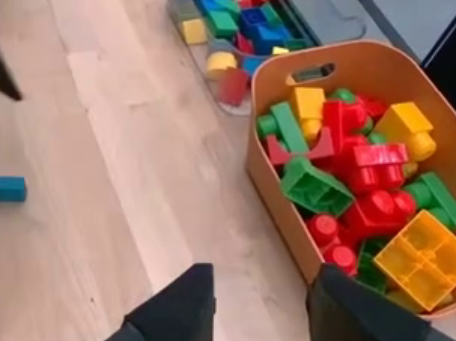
### Reading across the image the way English is read, which one comes earlier, the green brick seen at <432, 196> or the green block seen at <315, 191>?
the green block

### Is the strip of image to the left of the green block seen at <315, 191> wider than the strip to its right?
yes

